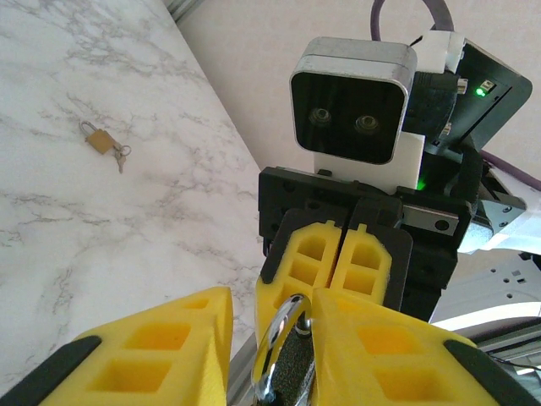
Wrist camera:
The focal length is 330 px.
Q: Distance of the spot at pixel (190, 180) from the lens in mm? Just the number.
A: 512
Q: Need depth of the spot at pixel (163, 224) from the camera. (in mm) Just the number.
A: 415
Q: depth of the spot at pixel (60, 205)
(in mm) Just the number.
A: 313
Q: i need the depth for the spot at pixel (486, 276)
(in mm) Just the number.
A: 399
